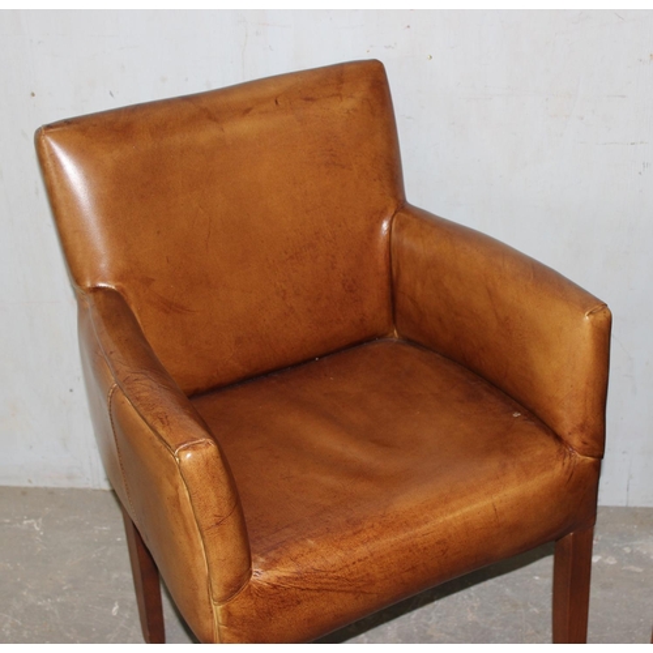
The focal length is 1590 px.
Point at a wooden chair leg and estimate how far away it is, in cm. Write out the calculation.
Position in the image: (145, 584)
Edge pixels: (120, 506), (158, 643)
Size in the image = √((158 − 120)² + (643 − 506)²) = 142 px
Physical size ≈ 20.7 cm
Distance from the camera = focal length × physical size ÷ size in the image = 1590 × 20.7 ÷ 142 = 231.8 cm
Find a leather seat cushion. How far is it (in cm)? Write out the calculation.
Position in the image: (380, 485)
Edge pixels: (243, 508), (596, 461)
Size in the image = √((596 − 243)² + (508 − 461)²) = 356 px
Physical size ≈ 45.2 cm
Distance from the camera = focal length × physical size ÷ size in the image = 1590 × 45.2 ÷ 356 = 201.9 cm
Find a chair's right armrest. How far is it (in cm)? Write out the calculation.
Position in the image: (162, 455)
Edge pixels: (89, 290), (225, 598)
Size in the image = √((225 − 89)² + (598 − 290)²) = 337 px
Physical size ≈ 39.5 cm
Distance from the camera = focal length × physical size ÷ size in the image = 1590 × 39.5 ÷ 337 = 186.4 cm
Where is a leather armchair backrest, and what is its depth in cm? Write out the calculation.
Position in the image: (238, 218)
Edge pixels: (58, 226), (402, 200)
Size in the image = √((402 − 58)² + (226 − 200)²) = 345 px
Physical size ≈ 47.8 cm
Distance from the camera = focal length × physical size ÷ size in the image = 1590 × 47.8 ÷ 345 = 220.3 cm
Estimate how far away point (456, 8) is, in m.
2.322
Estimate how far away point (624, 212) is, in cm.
243.6
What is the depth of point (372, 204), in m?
2.274
